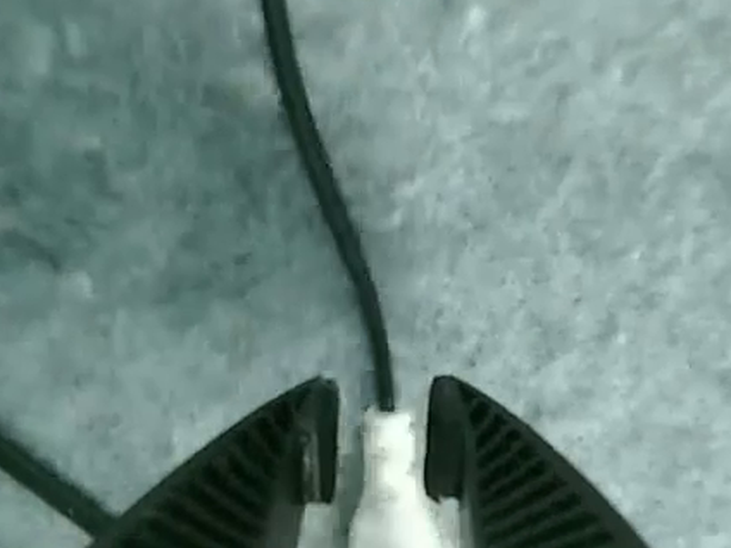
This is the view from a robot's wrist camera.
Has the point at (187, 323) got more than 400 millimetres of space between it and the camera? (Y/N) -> N
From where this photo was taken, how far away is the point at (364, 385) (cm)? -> The point at (364, 385) sits about 14.7 centimetres away.
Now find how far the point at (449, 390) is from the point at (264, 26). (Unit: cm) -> Close to 6.9 centimetres.
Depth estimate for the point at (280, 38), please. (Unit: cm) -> Roughly 13.5 centimetres from the viewpoint.
